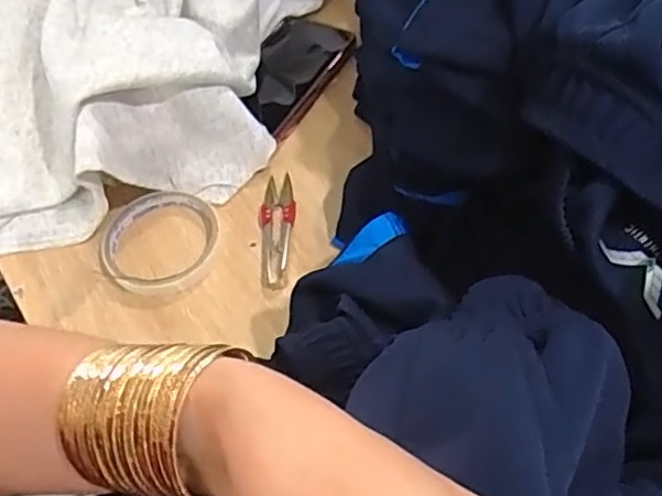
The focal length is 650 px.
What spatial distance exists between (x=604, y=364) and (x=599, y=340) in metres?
0.013

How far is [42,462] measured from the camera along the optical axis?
0.788 feet

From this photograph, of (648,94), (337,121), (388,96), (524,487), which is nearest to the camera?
(524,487)

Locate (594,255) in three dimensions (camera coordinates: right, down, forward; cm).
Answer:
(11.9, 0.3, 28.7)

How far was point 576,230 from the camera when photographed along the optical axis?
29.1cm

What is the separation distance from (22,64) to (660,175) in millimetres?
457

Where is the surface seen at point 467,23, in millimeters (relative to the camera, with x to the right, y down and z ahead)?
(77, -126, 366)

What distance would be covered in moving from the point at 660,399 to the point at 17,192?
46.7cm

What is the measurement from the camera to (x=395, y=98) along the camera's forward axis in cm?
42.3

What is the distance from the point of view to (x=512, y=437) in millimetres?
227

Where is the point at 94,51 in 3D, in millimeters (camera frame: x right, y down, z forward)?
(-165, -137, 470)

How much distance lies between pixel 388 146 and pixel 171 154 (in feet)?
0.556

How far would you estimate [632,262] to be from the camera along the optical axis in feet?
0.968

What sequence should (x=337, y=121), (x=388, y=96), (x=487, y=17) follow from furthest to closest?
(x=337, y=121)
(x=388, y=96)
(x=487, y=17)

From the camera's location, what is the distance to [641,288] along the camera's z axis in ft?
0.942

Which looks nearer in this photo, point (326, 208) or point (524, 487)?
point (524, 487)

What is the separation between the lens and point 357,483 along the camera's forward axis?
16.3cm

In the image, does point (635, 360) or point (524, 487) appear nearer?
point (524, 487)

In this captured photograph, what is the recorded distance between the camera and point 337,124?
0.545 metres

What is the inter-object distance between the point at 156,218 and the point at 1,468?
0.951 feet

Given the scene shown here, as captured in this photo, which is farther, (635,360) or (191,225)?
(191,225)

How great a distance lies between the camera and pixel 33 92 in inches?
21.30

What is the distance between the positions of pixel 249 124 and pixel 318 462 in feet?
1.259
